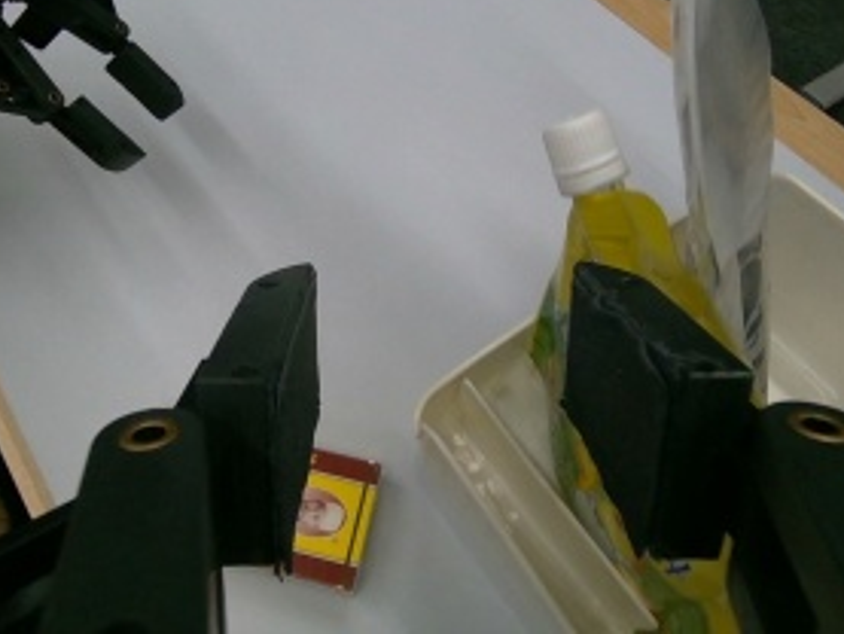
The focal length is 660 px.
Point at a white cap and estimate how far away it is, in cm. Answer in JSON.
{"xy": [583, 144], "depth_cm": 19.2}
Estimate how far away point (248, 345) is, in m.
0.078
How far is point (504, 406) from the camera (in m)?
0.360
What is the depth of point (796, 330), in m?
0.371
